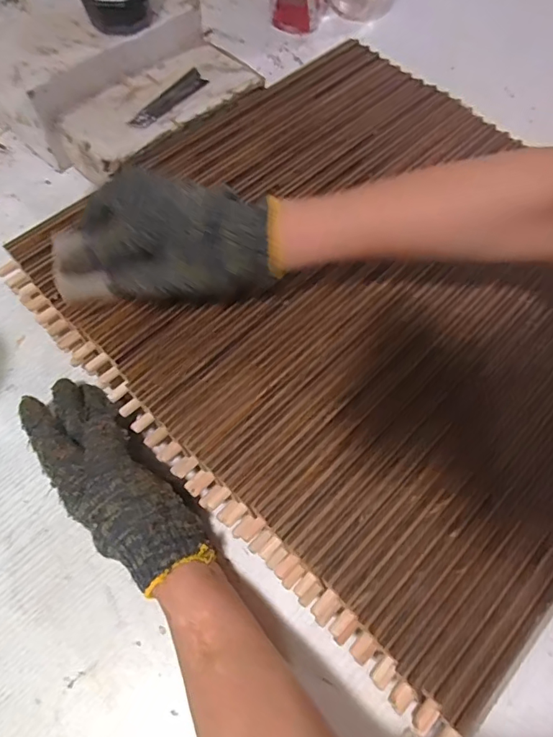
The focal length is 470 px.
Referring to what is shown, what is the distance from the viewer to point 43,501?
365 millimetres

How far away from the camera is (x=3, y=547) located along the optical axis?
1.146 feet

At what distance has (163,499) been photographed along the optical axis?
0.316 metres

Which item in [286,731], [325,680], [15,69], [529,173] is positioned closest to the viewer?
[286,731]

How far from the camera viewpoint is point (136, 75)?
1.651ft

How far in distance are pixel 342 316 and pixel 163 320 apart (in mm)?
146

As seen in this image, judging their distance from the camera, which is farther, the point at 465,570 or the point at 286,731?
the point at 465,570

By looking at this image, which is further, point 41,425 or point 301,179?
point 301,179

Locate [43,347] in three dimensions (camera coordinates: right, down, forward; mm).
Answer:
(-211, -19, 423)

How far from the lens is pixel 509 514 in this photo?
32.1 cm

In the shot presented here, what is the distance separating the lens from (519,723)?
31.7cm

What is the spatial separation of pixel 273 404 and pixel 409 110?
365 mm

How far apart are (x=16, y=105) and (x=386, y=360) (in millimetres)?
426

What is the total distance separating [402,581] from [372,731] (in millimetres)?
105

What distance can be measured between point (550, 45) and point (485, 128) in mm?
372

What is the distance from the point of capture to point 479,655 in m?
0.289

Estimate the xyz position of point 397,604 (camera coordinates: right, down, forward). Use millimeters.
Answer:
(77, 150, 298)

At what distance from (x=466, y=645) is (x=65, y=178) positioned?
1.847 feet

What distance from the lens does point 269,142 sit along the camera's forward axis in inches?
18.65

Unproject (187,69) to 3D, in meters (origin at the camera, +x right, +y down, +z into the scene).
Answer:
(-0.096, -0.323, 0.505)

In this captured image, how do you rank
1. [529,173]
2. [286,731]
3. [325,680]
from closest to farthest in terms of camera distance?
1. [286,731]
2. [529,173]
3. [325,680]

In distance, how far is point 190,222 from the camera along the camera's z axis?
30.9 cm

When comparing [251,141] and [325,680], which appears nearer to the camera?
[325,680]
